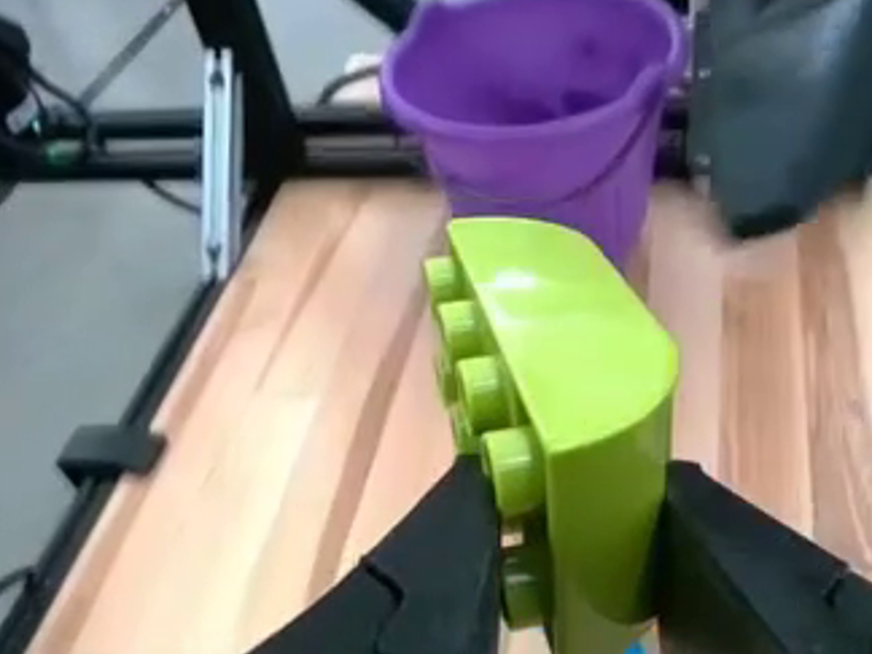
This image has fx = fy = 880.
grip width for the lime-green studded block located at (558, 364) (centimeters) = 2.0
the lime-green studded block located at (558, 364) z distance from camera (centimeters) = 9.6
